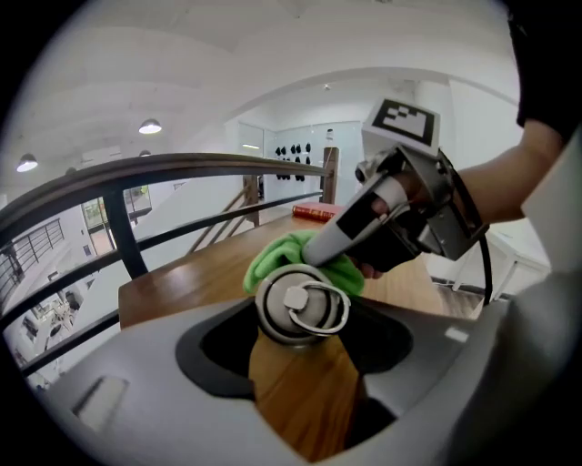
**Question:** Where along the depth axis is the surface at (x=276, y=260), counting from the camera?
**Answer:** 13 cm

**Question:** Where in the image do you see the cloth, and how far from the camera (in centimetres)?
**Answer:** (x=271, y=259), 13 cm

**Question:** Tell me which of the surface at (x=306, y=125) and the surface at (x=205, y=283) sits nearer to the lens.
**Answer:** The surface at (x=205, y=283)

